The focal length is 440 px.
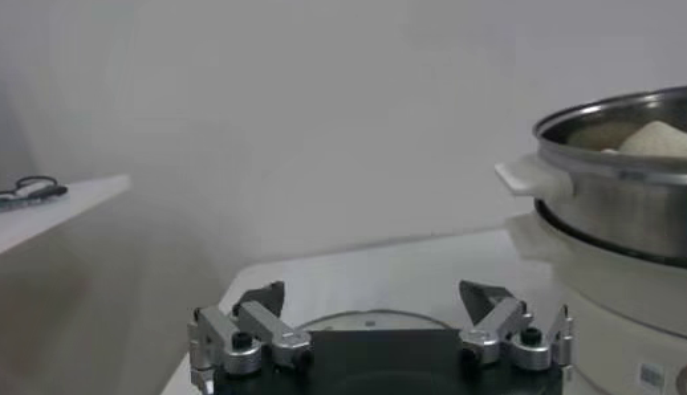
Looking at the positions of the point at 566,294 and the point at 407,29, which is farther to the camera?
the point at 407,29

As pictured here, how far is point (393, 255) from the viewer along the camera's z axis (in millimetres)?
707

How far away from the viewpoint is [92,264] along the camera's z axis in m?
0.804

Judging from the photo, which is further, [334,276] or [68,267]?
[68,267]

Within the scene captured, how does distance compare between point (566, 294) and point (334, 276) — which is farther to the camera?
point (334, 276)

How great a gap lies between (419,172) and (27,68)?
66.7 cm

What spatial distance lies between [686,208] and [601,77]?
0.472m

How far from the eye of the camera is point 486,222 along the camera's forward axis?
0.728 metres

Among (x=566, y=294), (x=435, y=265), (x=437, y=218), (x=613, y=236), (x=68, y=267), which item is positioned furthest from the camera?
(x=68, y=267)

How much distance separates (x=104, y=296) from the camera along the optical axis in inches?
32.33

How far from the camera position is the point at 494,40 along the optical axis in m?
0.646

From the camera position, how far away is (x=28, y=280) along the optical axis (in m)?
0.822

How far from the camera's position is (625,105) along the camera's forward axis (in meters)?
0.462

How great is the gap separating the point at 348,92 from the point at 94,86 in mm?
417

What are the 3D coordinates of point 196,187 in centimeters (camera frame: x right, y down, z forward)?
(-25.0, -1.7, 74.8)

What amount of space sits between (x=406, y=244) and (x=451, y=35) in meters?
0.338

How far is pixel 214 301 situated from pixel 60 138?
1.267ft

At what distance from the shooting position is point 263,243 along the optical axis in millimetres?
768

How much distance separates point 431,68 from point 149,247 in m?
0.577

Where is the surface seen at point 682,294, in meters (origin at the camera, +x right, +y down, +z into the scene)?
(0.221, 0.063, 0.279)

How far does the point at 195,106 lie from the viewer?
709 mm

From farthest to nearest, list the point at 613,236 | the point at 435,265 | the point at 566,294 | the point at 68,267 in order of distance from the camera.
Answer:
the point at 68,267 > the point at 435,265 > the point at 566,294 > the point at 613,236

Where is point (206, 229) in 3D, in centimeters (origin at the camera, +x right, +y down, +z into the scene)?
(-24.0, 5.6, 76.9)
